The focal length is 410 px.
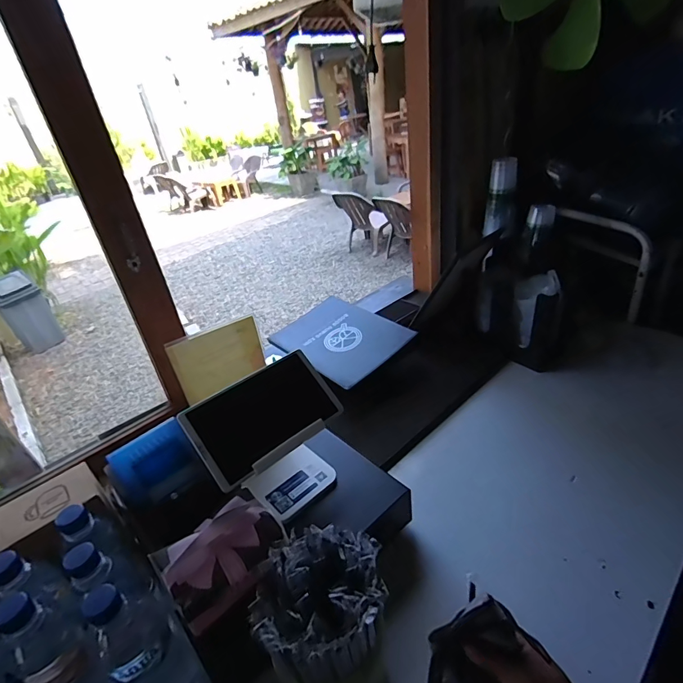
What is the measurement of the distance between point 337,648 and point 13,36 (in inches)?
30.85

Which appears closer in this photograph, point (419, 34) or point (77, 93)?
point (77, 93)

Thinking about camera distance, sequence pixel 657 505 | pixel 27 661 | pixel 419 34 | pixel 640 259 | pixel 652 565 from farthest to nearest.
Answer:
pixel 640 259
pixel 419 34
pixel 657 505
pixel 652 565
pixel 27 661

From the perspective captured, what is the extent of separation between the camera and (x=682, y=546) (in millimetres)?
579

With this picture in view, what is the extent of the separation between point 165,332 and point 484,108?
0.897m

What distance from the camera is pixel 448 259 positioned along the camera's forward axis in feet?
3.759

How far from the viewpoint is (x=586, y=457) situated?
72.9cm

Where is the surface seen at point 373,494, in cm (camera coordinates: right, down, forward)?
(4.9, 23.2, 62.2)

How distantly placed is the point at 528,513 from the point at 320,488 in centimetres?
34.9

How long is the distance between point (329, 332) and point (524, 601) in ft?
2.187

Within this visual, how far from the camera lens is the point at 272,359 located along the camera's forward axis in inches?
35.54

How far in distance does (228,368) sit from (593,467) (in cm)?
65.3

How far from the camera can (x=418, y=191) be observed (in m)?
1.095

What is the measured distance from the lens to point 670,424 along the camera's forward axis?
73.2cm

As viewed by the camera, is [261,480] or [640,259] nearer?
[261,480]

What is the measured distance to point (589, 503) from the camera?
0.651m

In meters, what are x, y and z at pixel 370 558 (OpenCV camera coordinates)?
(0.029, 0.221, 0.418)

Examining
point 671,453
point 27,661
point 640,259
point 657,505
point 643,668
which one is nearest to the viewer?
point 27,661

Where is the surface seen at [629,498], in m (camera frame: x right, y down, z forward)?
(0.455, 0.247, 0.647)

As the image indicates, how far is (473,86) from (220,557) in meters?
1.076

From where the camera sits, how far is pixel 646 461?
692 millimetres

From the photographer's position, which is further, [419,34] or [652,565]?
[419,34]

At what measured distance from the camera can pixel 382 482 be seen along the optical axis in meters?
0.632
